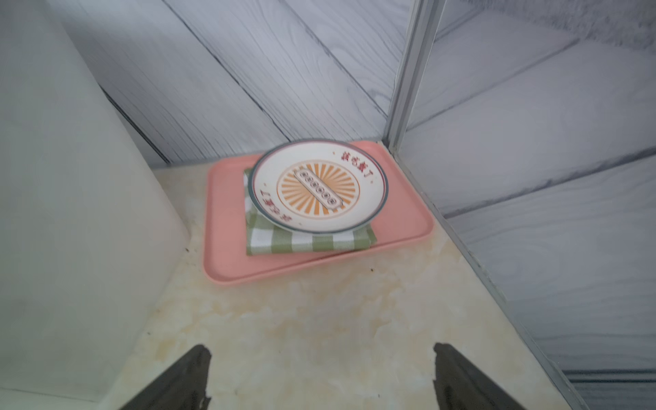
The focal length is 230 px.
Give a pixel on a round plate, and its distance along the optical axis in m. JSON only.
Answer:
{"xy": [319, 185], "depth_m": 0.329}

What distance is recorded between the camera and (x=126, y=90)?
0.326m

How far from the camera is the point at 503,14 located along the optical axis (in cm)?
28.4

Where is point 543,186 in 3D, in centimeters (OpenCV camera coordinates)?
(25.3, -3.0, 26.3)

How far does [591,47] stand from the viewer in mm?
218

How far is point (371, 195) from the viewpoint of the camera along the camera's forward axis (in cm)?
31.0

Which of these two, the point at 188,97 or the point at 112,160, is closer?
the point at 112,160

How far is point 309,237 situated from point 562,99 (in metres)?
0.303

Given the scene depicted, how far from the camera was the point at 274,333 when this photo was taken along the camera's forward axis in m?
0.231

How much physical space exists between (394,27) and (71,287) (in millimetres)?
446

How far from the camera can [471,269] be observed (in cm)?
28.5

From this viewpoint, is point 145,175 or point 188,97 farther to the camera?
point 188,97

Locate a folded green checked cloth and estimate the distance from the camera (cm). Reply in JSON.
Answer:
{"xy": [305, 243], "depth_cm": 27.2}

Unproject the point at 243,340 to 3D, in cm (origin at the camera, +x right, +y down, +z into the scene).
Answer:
(-7.9, 11.5, 22.5)

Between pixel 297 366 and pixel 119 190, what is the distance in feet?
0.684

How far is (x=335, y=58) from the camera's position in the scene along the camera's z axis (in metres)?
0.351

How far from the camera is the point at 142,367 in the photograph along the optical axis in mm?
207

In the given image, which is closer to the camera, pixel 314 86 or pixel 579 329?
pixel 579 329

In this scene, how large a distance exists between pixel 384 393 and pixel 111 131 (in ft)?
0.994

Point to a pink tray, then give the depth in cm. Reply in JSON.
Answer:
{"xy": [227, 231], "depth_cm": 29.9}
